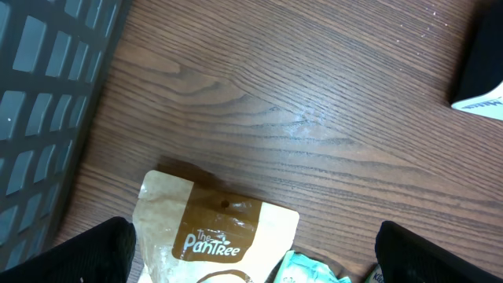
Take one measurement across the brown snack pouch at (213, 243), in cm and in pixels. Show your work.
True size ≈ 14.2 cm
Opposite edges: (133, 220), (277, 262)
Size in pixels = sqrt((277 - 133)^2 + (262 - 220)^2) = 150 px
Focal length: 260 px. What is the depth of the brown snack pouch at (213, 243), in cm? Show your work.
Depth = focal length * true size / size in pixels = 260 * 14.2 / 150 = 24.6 cm
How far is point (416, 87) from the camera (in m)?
0.259
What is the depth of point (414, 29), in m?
0.252
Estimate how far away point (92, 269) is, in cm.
7.7
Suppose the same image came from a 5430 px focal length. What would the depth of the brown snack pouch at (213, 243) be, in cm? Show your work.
Depth = focal length * true size / size in pixels = 5430 * 14.2 / 150 = 514.0 cm
